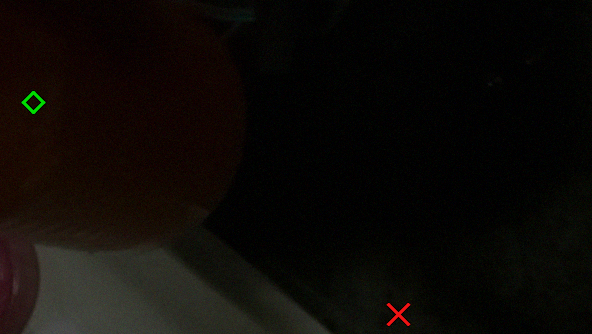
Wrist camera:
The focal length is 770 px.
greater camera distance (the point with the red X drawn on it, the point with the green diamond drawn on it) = the point with the red X drawn on it
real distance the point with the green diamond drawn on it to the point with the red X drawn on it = 18.7 centimetres
